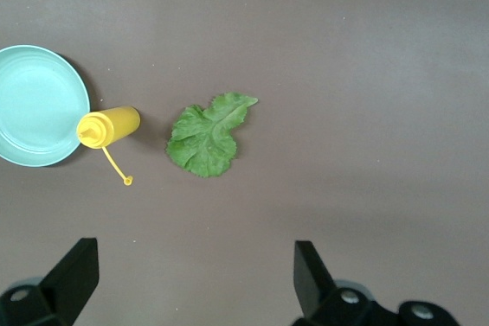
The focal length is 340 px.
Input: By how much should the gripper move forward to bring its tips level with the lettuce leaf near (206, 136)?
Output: Approximately 39.2 centimetres.
